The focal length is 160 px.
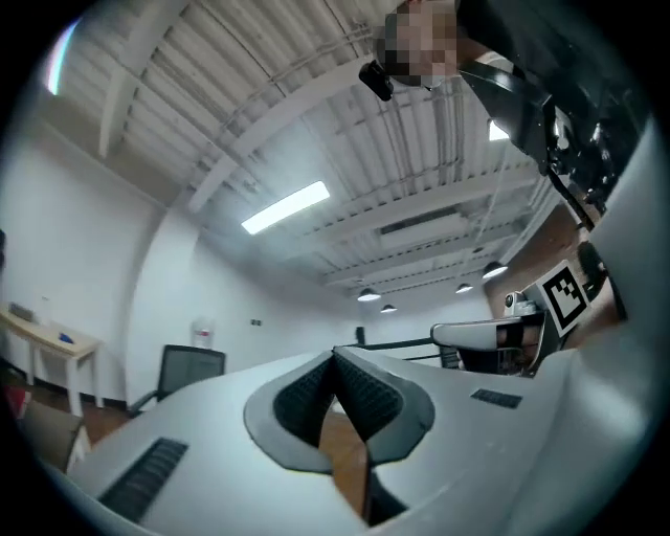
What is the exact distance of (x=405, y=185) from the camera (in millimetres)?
2011

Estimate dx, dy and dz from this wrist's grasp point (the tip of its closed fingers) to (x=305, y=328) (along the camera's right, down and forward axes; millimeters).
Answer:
(-686, 1352, 3395)

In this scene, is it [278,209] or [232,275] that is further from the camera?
[232,275]

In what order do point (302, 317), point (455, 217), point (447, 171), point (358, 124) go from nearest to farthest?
1. point (358, 124)
2. point (447, 171)
3. point (455, 217)
4. point (302, 317)

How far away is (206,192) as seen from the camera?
59.26 inches

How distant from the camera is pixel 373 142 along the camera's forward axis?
1.48 m

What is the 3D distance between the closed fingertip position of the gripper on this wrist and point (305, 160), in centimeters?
207.2

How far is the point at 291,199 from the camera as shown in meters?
1.53

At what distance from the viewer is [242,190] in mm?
1917

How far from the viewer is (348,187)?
2056 mm

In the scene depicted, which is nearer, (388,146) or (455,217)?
(388,146)

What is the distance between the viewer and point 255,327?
2485mm

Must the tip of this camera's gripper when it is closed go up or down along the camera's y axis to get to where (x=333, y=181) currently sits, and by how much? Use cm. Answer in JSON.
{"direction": "up", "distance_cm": 120.2}

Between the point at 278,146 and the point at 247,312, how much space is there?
2.49 m

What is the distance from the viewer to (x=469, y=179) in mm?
1743

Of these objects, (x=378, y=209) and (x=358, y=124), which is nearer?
(x=358, y=124)

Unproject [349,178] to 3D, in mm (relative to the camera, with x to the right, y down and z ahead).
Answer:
(194, -1179, 1918)

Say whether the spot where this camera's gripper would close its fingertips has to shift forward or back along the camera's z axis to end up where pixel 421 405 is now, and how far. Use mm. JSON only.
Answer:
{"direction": "back", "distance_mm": 60}

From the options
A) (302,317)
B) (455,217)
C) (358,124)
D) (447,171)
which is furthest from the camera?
(302,317)

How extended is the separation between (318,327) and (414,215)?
3328 mm

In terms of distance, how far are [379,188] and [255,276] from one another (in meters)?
2.57

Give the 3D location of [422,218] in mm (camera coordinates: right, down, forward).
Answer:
(1496, -844, 2426)

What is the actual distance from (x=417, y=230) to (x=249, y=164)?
8.804 feet

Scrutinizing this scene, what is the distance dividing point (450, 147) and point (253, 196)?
2.72 m

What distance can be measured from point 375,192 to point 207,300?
9.501ft

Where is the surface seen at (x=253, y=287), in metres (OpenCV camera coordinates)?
(-1.455, 0.355, 2.670)

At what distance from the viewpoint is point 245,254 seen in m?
2.65
